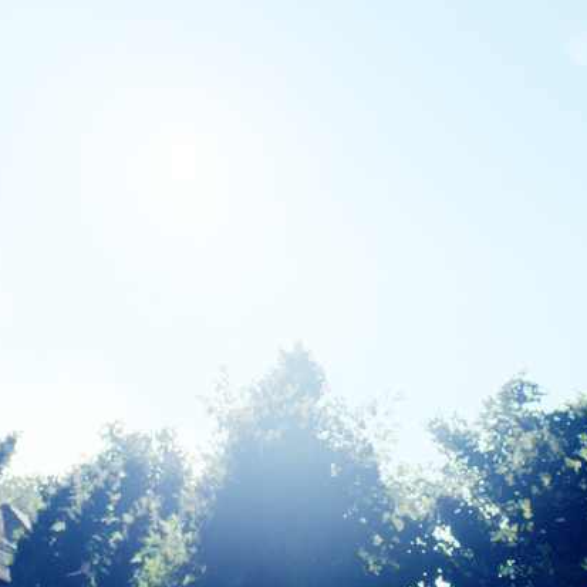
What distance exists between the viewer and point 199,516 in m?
31.3

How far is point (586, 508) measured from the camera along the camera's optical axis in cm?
3893

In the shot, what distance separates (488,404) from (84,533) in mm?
41627

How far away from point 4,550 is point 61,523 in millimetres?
44134

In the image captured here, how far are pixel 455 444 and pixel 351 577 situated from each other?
17370 millimetres

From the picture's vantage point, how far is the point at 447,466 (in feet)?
167

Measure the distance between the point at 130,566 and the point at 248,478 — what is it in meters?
18.8

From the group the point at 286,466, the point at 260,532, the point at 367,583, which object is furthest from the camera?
the point at 367,583

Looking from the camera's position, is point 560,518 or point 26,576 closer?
point 560,518

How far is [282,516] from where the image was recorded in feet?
100

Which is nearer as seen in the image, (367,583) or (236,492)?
(236,492)

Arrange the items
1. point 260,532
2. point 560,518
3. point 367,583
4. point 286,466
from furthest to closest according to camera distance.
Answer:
point 367,583, point 560,518, point 286,466, point 260,532

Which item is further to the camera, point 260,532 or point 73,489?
point 73,489

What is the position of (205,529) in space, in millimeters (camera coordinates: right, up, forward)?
(-5943, -15321, 30160)

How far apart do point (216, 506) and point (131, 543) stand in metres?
16.0

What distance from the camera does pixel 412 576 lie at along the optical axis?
46.8 m

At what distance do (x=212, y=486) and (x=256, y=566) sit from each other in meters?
5.39

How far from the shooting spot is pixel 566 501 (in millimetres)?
37675

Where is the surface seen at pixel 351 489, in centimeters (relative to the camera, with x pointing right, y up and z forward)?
(633, -2246, 5428)

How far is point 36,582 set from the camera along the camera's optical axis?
1614 inches

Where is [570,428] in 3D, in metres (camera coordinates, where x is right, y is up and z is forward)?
(24.43, -11.93, 43.25)

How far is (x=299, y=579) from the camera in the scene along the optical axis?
2972 centimetres

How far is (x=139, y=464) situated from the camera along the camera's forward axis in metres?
63.9
